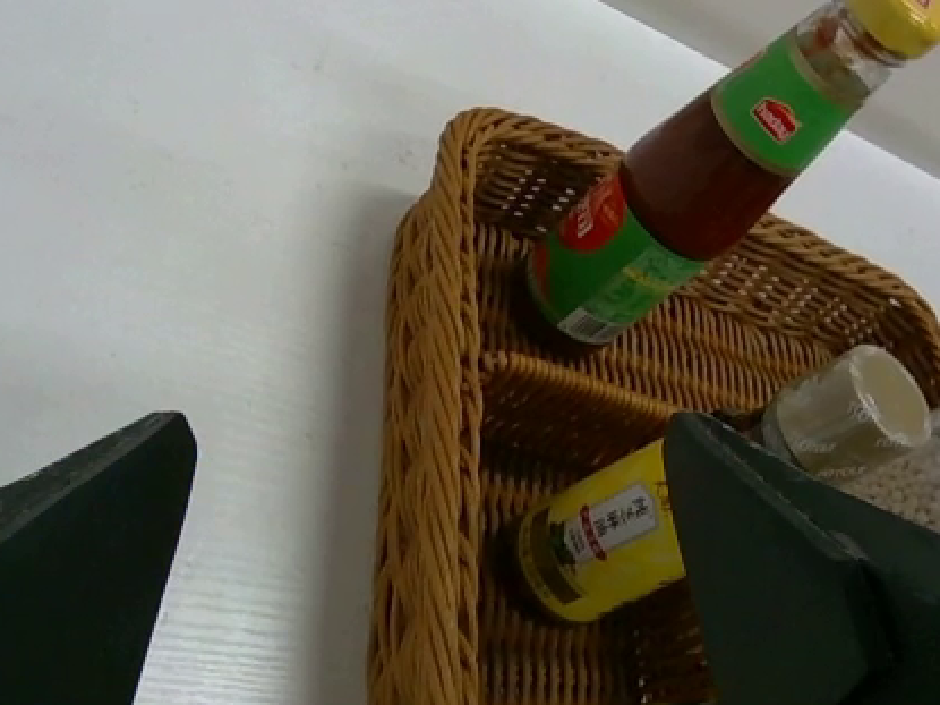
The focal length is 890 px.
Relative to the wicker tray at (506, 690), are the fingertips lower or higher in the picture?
higher
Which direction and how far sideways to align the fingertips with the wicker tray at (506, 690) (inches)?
1 to the right
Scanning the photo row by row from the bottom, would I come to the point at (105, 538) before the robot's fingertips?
yes
